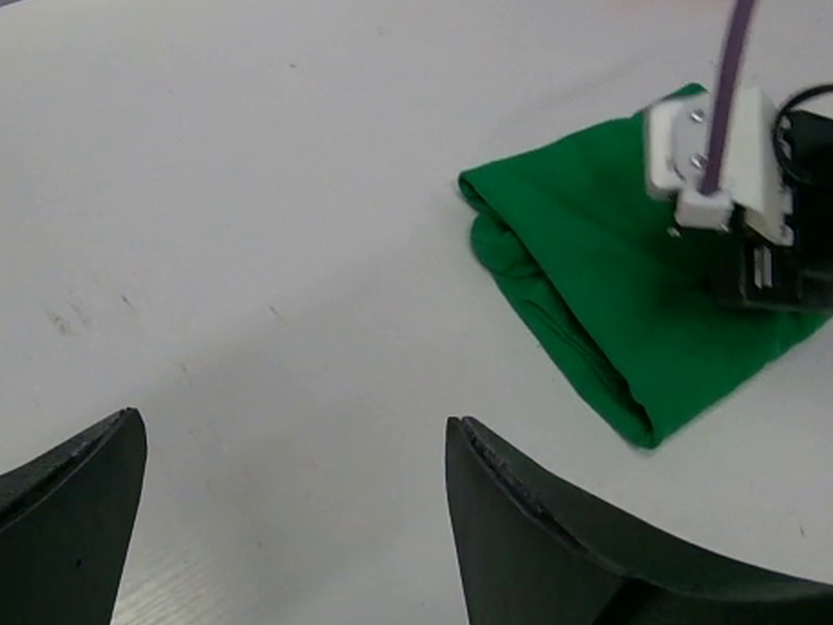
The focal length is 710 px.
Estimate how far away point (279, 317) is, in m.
0.42
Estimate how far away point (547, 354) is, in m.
0.43
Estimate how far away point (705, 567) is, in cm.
7.2
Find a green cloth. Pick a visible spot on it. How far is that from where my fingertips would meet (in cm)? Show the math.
Where the fingertips would meet: at (291, 429), depth: about 14.9 cm
Green cloth: at (569, 232), depth: about 44.7 cm
Ahead = object depth - fingertip depth = 44.7 - 14.9 = 29.8 cm
Right of the fingertips: about 16.4 cm
Down from the fingertips: about -8.9 cm
Straight-line distance = sqrt(ahead^2 + right^2 + down^2) = sqrt(29.8^2 + 16.4^2 + (-8.9)^2) = 35.2 cm
